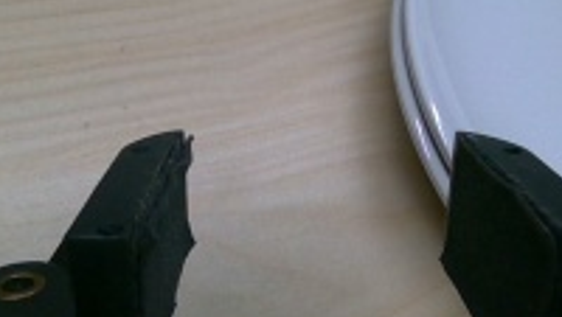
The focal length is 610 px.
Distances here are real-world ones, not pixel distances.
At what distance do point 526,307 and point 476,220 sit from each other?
1.7cm

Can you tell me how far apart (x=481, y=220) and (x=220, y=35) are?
0.372ft

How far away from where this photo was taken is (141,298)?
2.96 inches

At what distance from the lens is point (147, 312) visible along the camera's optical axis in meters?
0.077

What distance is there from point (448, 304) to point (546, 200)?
8.0cm

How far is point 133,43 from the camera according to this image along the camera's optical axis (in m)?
0.174

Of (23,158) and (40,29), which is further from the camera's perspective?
(40,29)

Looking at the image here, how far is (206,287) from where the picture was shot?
142 mm

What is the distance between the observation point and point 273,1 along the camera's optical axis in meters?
0.194

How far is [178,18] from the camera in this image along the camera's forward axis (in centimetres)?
18.2

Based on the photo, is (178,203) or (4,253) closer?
(178,203)

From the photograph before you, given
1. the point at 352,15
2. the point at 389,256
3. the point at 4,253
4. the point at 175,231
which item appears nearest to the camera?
the point at 175,231

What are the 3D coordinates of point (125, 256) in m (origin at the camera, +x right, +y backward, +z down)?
(-0.019, -0.073, 0.012)

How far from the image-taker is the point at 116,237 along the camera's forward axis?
73 millimetres

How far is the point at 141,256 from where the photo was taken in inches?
2.98

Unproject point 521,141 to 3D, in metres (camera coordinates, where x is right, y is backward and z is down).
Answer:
(0.070, -0.180, -0.005)

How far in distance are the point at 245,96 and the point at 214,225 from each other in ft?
0.135

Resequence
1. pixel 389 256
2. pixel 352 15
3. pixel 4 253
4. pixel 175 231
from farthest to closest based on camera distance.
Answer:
pixel 352 15 > pixel 389 256 > pixel 4 253 > pixel 175 231

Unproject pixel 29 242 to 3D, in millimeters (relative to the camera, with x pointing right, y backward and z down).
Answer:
(-58, -139, 19)

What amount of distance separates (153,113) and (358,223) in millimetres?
62

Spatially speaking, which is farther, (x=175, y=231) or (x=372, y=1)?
(x=372, y=1)

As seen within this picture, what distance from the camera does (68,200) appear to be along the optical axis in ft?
0.479

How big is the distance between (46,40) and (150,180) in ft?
0.332
